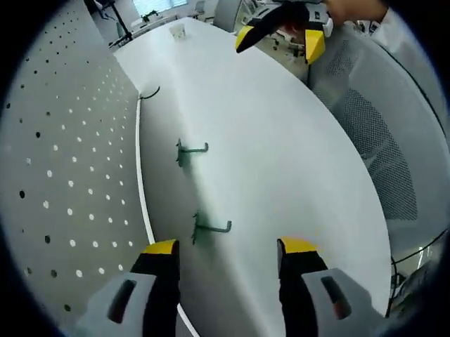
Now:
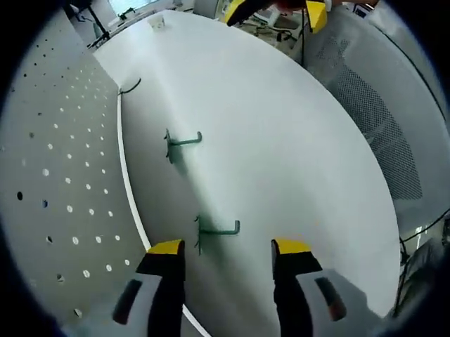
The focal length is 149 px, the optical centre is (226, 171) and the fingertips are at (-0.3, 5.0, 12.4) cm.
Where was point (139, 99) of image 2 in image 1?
[157, 106]
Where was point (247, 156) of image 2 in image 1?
[246, 166]
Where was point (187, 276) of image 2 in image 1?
[181, 275]
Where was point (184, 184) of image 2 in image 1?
[189, 186]
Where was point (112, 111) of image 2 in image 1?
[132, 116]
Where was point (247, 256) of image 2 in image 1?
[235, 253]
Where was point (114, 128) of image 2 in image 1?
[131, 134]
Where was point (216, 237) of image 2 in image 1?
[210, 232]
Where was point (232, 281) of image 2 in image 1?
[219, 274]
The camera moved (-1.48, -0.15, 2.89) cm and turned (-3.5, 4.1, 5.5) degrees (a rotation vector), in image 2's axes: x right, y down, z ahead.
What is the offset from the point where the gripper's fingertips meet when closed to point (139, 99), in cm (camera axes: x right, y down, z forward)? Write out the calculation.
Match in image 1: (157, 106)
Lens distortion: too large to triangulate
Depth by eye ~ 21.9 cm
Right of the camera ~ -16.3 cm
Down from the camera ~ -13.4 cm
Offset = (right, down, depth) - fingertips = (-16.3, -13.4, 21.9) - (-0.3, 5.0, 12.4) = (-16.0, -18.4, 9.5) cm
Between the fingers? no
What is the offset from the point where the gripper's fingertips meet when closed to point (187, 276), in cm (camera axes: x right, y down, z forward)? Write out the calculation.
Match in image 1: (181, 275)
Lens distortion: too large to triangulate
Depth by eye ~ 13.6 cm
Right of the camera ~ -4.6 cm
Down from the camera ~ 12.1 cm
Offset = (right, down, depth) - fingertips = (-4.6, 12.1, 13.6) - (-0.3, 5.0, 12.4) = (-4.3, 7.1, 1.2) cm
Between the fingers? no
